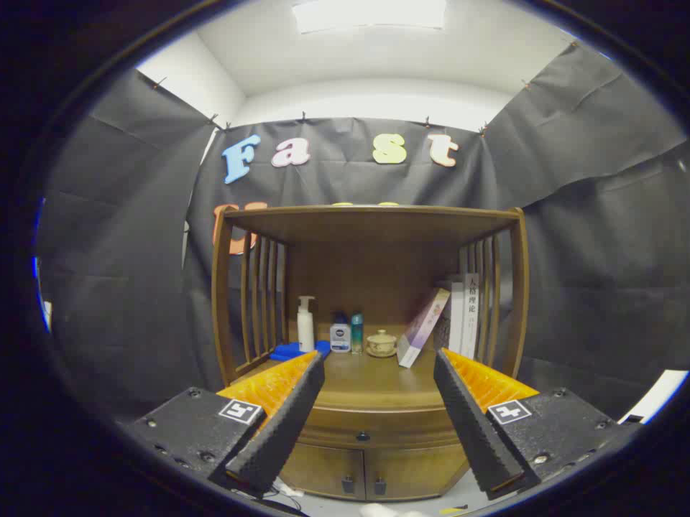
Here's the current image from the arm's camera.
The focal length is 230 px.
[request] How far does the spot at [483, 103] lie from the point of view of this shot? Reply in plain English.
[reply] The picture puts the spot at [483, 103] at a depth of 1087 millimeters.
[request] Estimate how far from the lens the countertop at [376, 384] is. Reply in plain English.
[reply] In camera coordinates, the countertop at [376, 384] has a depth of 433 millimeters.
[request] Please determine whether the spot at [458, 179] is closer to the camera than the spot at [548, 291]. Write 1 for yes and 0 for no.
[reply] 0
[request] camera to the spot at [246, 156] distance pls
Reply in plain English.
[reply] The z-distance from the camera to the spot at [246, 156] is 1243 millimeters.
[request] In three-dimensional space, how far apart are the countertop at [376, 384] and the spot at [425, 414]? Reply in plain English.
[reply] distance from the countertop at [376, 384] to the spot at [425, 414] is roughly 158 millimeters
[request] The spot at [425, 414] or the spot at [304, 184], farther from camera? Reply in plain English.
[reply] Between the spot at [425, 414] and the spot at [304, 184], the more distant from the lens is the spot at [304, 184].
